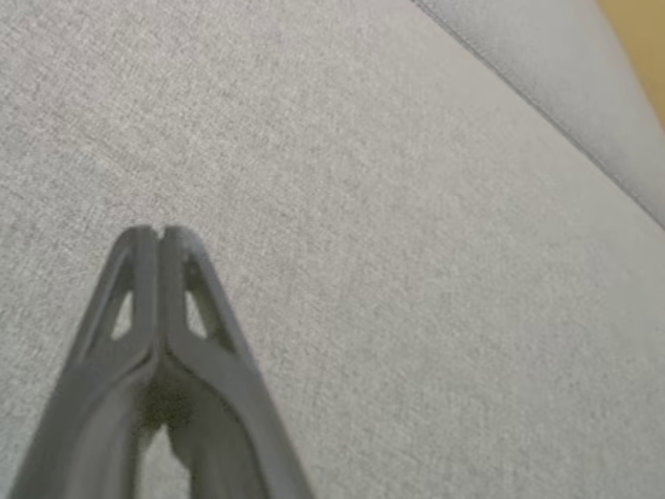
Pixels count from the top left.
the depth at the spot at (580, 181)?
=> 44.4 cm.
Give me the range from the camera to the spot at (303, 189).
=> 22.9 cm.
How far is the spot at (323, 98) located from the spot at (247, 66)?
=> 3.7 cm.
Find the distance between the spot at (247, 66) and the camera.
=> 24.1 cm.
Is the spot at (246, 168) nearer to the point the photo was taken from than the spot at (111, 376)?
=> No.
